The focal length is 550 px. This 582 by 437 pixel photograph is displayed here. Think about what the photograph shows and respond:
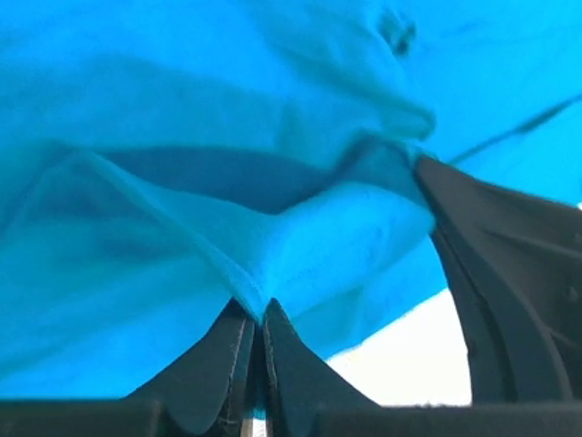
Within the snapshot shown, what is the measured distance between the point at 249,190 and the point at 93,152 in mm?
69

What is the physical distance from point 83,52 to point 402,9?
14.1 cm

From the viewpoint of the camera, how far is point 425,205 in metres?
0.23

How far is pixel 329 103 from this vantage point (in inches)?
8.59

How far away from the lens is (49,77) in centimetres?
13.9

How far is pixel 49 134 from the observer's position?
146 millimetres

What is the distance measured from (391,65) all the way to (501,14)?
0.12 metres

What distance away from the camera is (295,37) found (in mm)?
191

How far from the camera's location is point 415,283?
14.29 inches

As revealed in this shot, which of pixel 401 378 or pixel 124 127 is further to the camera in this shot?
pixel 401 378

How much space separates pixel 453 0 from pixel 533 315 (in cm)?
14.9

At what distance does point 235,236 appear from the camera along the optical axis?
0.17 m

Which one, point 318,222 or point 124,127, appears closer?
point 124,127

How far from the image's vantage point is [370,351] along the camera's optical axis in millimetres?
380

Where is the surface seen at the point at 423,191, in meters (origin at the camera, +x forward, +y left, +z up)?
(0.234, -0.055, 0.011)

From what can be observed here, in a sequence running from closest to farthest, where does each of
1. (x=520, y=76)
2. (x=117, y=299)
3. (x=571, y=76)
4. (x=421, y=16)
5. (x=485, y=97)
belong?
(x=117, y=299) < (x=421, y=16) < (x=485, y=97) < (x=520, y=76) < (x=571, y=76)

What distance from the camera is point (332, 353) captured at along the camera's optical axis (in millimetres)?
323

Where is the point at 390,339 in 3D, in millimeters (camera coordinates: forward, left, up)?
(393, -70, -86)

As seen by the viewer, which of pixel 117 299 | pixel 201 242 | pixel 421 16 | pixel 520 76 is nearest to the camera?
pixel 201 242

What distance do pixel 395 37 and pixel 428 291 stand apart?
0.21 meters

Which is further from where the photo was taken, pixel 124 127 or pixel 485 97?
pixel 485 97

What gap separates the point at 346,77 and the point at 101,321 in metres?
0.13

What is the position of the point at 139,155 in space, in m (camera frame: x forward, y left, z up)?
(0.171, 0.047, 0.020)
